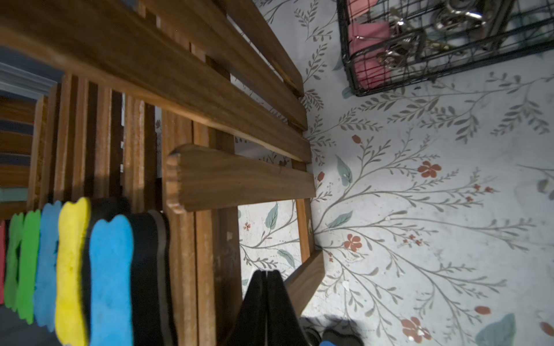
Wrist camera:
From the viewpoint of this photo, the end blue eraser at pixel (x=110, y=278) is 3 inches away.
Measured from the camera, the farther of the surface at (x=286, y=313) and the surface at (x=399, y=246) is the surface at (x=399, y=246).
Measured in 3D, the distance from the end blue eraser at pixel (x=110, y=278) to the surface at (x=286, y=313) is 3 inches.
The surface at (x=298, y=79) lies at roughly 9 inches from the camera.
As the crow flies, the surface at (x=399, y=246) to the surface at (x=278, y=46) is 8 inches.
The distance from the camera to the surface at (x=139, y=252) is 3 inches.
